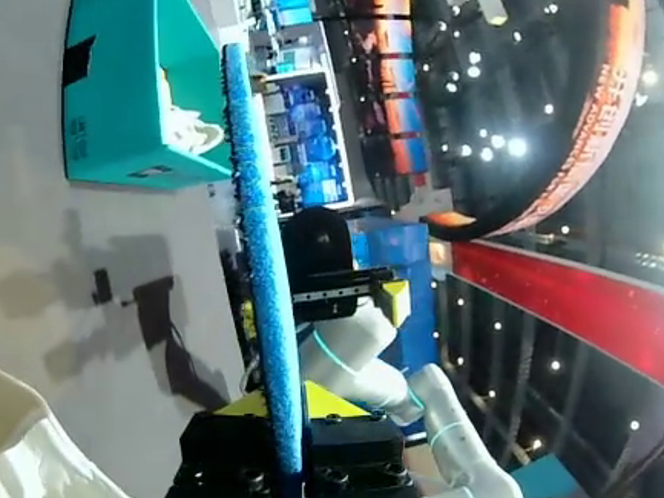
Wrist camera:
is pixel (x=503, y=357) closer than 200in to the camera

no

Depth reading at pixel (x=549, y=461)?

47.2in from the camera.

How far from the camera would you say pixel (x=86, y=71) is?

Approximately 10.2in.

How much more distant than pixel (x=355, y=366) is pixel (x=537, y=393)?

Pixel (x=537, y=393) is farther by 179.4in.

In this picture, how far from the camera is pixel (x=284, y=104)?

That's 267.6in.

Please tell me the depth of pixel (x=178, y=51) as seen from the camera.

The camera is 20.7in from pixel (x=178, y=51).

